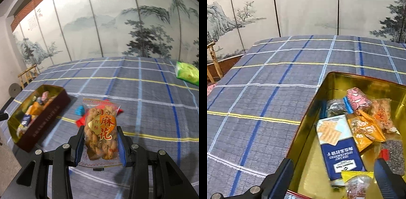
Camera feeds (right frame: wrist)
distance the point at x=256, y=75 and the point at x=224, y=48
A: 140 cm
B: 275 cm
A: 140 cm
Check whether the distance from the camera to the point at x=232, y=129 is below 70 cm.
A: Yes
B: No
A: Yes
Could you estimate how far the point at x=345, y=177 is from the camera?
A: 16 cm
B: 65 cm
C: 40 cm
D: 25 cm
A: 16 cm
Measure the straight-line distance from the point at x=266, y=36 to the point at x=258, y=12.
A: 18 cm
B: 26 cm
B: 26 cm
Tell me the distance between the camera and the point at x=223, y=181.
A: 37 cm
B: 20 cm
B: 20 cm
